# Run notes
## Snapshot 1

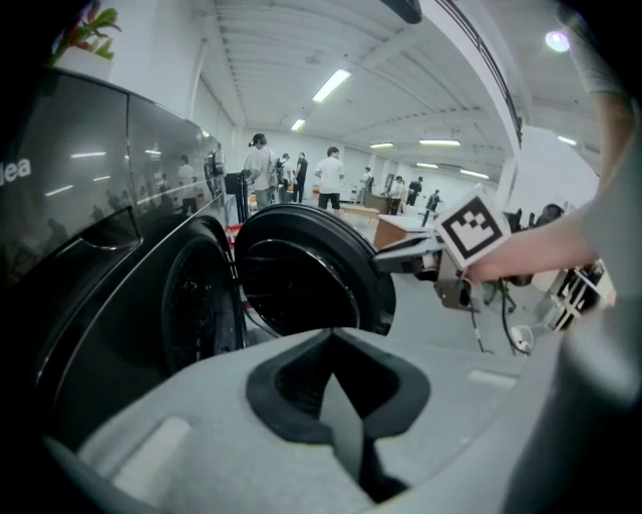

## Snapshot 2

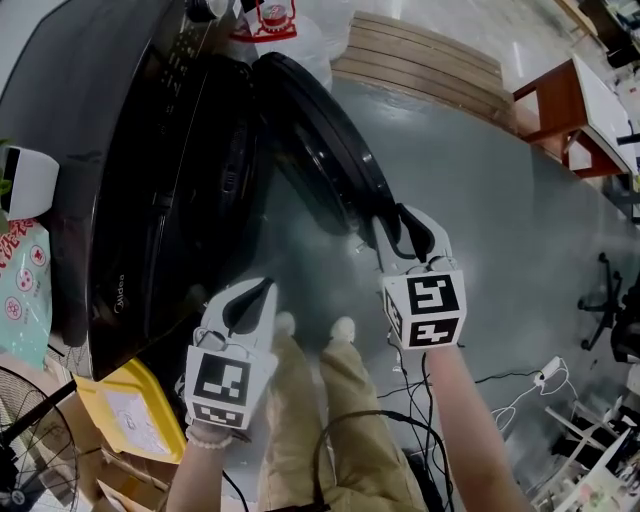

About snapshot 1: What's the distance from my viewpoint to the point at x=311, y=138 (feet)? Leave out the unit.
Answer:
14.8
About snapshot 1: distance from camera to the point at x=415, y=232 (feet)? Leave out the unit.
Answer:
4.0
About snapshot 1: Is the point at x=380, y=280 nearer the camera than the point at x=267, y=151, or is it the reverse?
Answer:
point at x=380, y=280
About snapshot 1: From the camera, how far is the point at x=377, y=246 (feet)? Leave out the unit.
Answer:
5.0
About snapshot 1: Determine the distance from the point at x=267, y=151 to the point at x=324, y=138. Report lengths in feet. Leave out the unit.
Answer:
12.8
